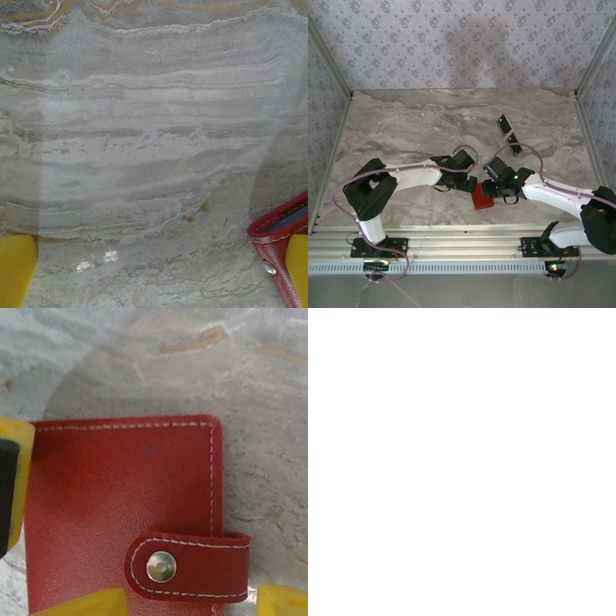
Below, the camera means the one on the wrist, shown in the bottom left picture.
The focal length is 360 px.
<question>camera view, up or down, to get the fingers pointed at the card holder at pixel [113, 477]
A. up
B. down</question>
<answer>A. up</answer>
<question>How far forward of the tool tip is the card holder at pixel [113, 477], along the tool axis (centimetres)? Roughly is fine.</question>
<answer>4 centimeters</answer>
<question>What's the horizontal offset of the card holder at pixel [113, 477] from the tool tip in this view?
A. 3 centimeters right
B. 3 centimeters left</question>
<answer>B. 3 centimeters left</answer>
